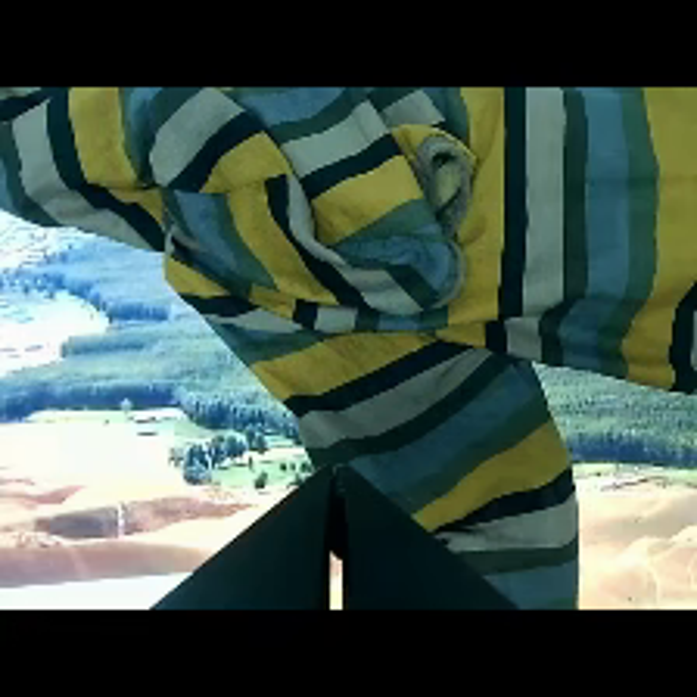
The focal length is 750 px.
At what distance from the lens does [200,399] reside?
46.4 cm

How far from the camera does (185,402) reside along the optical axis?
1.520ft

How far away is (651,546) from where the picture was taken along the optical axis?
45.1 centimetres

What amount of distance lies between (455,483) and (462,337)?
84 millimetres

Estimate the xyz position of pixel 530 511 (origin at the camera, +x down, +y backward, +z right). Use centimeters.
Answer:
(8.3, -41.3, 11.4)

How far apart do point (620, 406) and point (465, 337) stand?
12.1 cm

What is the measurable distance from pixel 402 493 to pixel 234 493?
108 mm

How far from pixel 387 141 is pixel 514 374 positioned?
6.30 inches

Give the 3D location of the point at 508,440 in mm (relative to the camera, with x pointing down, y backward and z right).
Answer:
(44, -423, 104)

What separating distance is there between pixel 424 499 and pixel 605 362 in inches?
5.44

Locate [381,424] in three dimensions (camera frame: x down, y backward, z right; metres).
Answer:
(0.036, -0.430, 0.032)

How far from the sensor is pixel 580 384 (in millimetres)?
473

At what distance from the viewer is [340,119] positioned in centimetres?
36.0

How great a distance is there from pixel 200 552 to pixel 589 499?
0.239 m

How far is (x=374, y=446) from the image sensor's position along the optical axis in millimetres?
428

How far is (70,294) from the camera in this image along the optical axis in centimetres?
47.2

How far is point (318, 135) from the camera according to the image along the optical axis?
0.361 metres

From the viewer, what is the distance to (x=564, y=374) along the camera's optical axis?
1.555 feet
